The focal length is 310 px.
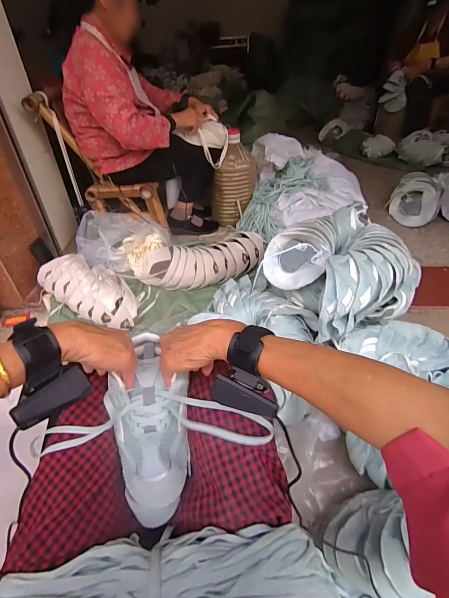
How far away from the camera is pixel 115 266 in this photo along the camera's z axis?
119.5cm

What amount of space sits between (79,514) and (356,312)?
652 mm

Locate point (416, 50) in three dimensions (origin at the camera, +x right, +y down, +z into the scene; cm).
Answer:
(127.5, -167.8, 197.7)

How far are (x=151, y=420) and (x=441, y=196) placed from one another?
5.104 feet

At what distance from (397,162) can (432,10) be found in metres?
1.040

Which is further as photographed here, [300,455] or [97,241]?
[97,241]

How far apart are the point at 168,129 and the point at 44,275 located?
2.180 feet

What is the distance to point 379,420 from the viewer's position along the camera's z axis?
25.3 cm

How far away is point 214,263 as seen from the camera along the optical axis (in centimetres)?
107.7

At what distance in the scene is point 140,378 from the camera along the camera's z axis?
1.457 ft

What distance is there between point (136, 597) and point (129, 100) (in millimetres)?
1112

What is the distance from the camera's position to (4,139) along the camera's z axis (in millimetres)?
918

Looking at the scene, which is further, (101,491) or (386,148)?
(386,148)

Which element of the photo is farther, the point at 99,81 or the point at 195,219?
the point at 195,219

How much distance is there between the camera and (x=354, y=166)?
86.07 inches

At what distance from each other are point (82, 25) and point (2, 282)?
90.0 cm

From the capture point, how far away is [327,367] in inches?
11.14

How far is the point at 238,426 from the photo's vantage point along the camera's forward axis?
1.412 feet

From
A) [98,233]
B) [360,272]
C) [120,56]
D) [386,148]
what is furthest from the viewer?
[386,148]

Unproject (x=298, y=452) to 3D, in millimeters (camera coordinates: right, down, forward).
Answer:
(160, 333, 760)

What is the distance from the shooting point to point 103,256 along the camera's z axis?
1185 mm

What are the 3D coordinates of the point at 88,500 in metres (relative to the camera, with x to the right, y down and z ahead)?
(-0.169, 0.242, 0.404)

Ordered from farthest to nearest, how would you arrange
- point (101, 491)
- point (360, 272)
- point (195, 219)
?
point (195, 219)
point (360, 272)
point (101, 491)
